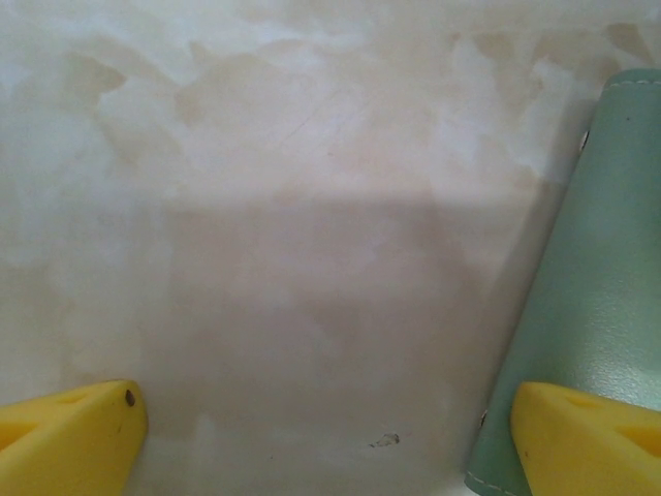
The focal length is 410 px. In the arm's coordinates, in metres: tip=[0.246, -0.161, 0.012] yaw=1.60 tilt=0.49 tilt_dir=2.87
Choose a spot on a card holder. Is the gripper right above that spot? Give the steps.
Card holder: pixel (609, 279)
Where the gripper would land: (324, 394)
Offset right in the picture: about 0.061 m
Offset up in the picture: about 0.028 m
Picture right, in the arm's axes = (cos(yaw), sin(yaw)) = (cos(1.60), sin(1.60)) = (-0.029, 1.000)
Picture up, in the arm's axes = (-sin(yaw), cos(yaw)) = (-1.000, -0.029)
Move = offset right * picture right + offset up * picture up = 0.061 * (-0.029, 1.000) + 0.028 * (-1.000, -0.029) = (-0.030, 0.060) m
New position = tip + move = (0.246, -0.161) + (-0.030, 0.060) = (0.216, -0.101) m
Distance to move = sqrt((-0.030)^2 + 0.060^2) = 0.067 m
Lined up (within 0.02 m)? 0.067 >= 0.02, so no
